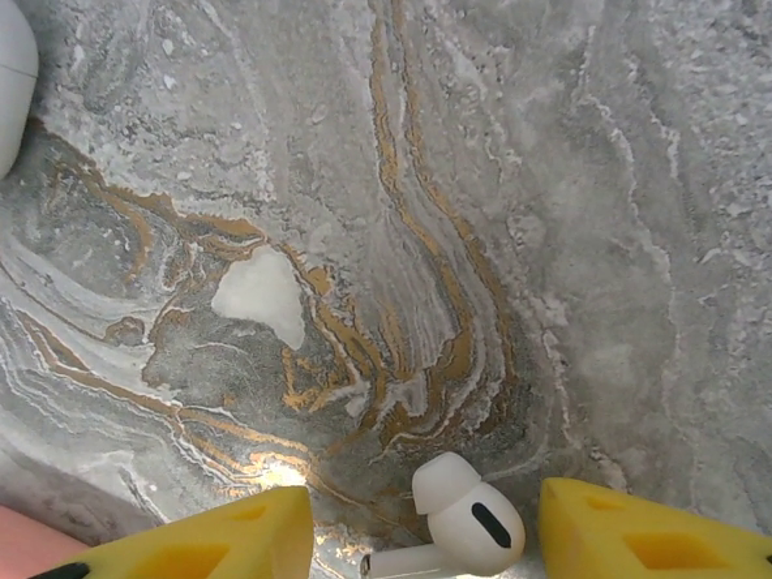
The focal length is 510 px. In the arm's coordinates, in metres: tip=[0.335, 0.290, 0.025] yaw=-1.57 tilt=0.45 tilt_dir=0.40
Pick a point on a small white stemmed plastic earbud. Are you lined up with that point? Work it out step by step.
Small white stemmed plastic earbud: at (476, 528)
Going straight down, the gripper lands at: (425, 505)
Gap right in the image ≈ 0.009 m
Gap up in the image ≈ -0.001 m
Image right, in the arm's axes = (cos(yaw), sin(yaw)) = (cos(-1.57), sin(-1.57)) = (0.001, -1.000)
Image up, in the arm's axes = (-sin(yaw), cos(yaw)) = (1.000, 0.001)
Move = gap right × image right + gap up × image up = 0.009 × (0.001, -1.000) + (-0.001) × (1.000, 0.001) = (-0.001, -0.009) m
New position = tip + move = (0.335, 0.290) + (-0.001, -0.009) = (0.334, 0.281) m
Distance to move = √((-0.001)² + (-0.009)²) = 0.009 m
Lined up (within 0.02 m)? 0.009 < 0.02, so yes
